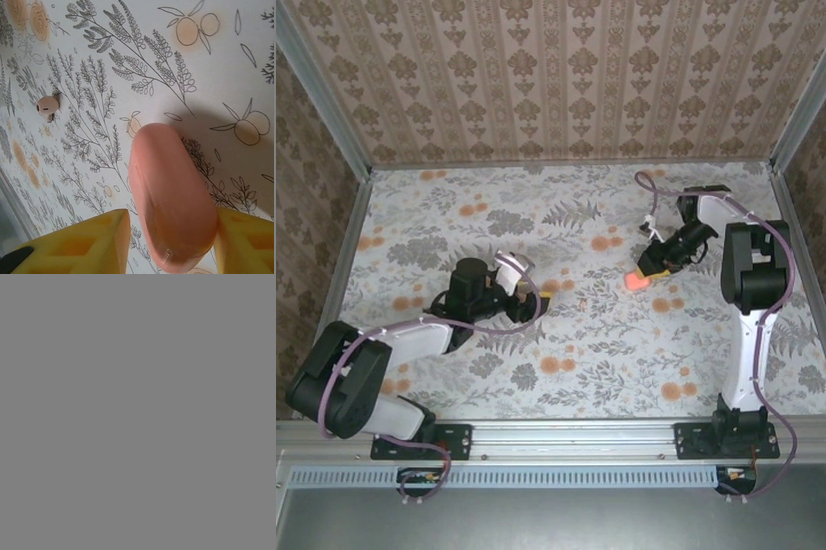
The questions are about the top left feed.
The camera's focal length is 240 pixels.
(1) distance gripper fingertips→the case seen at <172, 202> in cm? Just the number.
Solution: 1.4
